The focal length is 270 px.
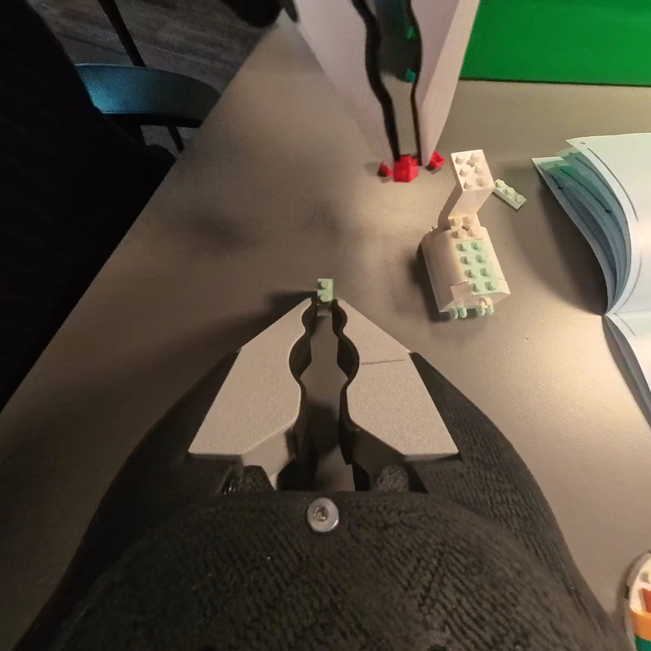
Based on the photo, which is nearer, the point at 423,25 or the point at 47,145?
the point at 423,25

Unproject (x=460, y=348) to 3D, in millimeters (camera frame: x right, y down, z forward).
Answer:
(76, 13, 154)

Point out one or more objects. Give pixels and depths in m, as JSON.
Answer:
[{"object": "small pale green plate", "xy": [324, 290], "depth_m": 0.144}, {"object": "loose pale green plate", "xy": [509, 193], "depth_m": 0.183}, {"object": "chair", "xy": [141, 91], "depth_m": 0.369}]

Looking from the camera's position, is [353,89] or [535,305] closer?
[353,89]

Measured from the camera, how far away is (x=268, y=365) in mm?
91

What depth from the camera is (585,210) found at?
0.176m

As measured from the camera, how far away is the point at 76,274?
17.2 cm

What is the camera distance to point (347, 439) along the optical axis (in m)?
0.075

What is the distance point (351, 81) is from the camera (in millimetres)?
104

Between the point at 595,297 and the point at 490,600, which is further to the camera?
the point at 595,297

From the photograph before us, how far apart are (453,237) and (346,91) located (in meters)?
0.087

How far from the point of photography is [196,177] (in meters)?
0.183

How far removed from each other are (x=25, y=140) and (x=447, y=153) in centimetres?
26.1

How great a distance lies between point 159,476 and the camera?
6.0 cm

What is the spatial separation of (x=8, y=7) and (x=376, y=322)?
0.846 feet

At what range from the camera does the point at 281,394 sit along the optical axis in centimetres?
8.0

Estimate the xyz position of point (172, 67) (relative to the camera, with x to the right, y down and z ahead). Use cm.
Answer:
(-76.8, -129.5, 137.0)
